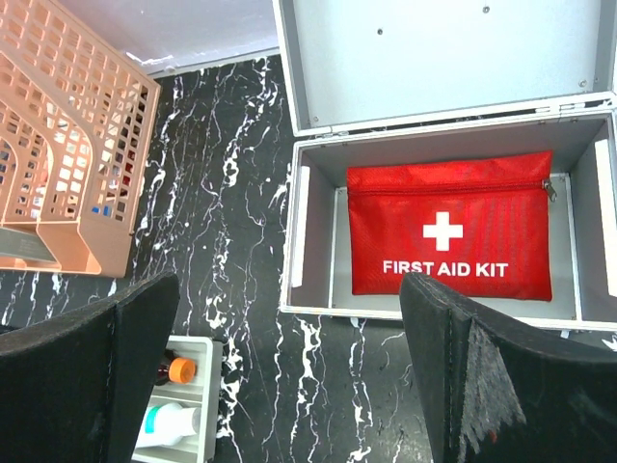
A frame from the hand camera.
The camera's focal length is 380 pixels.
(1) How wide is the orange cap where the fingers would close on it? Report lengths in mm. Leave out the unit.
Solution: 31
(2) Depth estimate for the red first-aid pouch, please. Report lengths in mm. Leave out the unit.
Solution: 352
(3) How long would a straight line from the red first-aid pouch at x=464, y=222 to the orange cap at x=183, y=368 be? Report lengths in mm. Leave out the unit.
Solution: 352
